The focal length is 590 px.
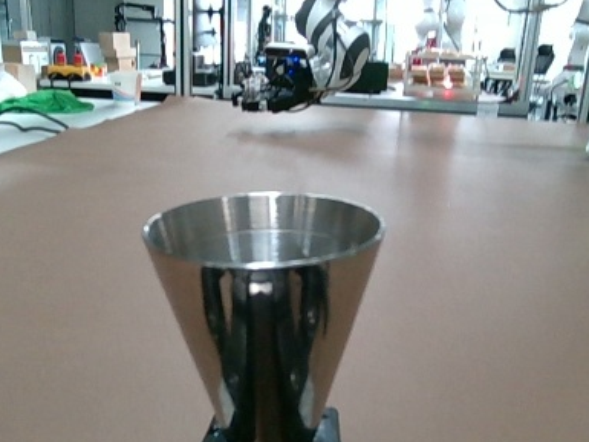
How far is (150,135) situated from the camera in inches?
42.54

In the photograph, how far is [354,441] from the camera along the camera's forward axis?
0.259 meters

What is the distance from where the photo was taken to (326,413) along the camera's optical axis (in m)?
0.158

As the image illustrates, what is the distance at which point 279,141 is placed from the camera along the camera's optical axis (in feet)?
3.516

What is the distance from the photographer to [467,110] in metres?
2.283

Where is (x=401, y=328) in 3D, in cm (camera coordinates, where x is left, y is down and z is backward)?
(-6.8, 6.8, -37.1)

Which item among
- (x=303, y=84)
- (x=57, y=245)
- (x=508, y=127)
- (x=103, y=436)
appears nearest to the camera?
(x=103, y=436)

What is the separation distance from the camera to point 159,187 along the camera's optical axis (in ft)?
2.309

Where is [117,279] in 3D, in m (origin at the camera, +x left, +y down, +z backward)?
(0.127, 0.042, -0.427)

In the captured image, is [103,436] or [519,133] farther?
[519,133]

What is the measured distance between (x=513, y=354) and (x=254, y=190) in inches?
16.58

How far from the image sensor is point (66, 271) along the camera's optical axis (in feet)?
1.431

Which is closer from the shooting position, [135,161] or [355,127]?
[135,161]

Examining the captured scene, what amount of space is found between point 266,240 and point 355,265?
34 mm

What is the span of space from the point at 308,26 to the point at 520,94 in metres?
1.282

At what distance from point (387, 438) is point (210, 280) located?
19.3cm

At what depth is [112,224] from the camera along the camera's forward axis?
1.817ft

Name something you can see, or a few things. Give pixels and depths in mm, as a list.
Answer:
- shiny steel cone-shaped cup [263,279]: 97 mm
